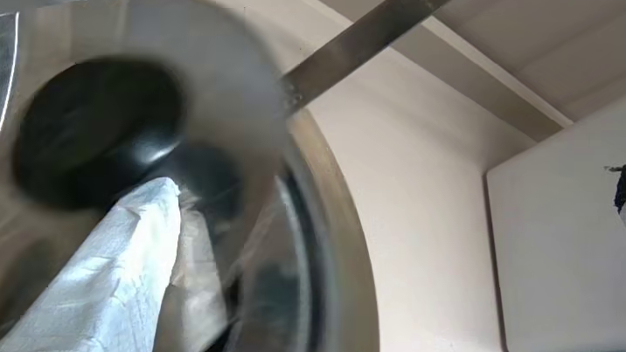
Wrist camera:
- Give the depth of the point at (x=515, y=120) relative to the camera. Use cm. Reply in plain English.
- Estimated at 43.7cm.
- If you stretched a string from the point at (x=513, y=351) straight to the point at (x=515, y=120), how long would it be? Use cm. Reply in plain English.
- Roughly 19.5cm.
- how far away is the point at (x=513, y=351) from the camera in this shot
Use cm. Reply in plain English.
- About 31.4cm from the camera.
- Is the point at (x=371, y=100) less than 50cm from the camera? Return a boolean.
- True
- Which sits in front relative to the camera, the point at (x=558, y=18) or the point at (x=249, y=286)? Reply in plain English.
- Going with the point at (x=249, y=286).
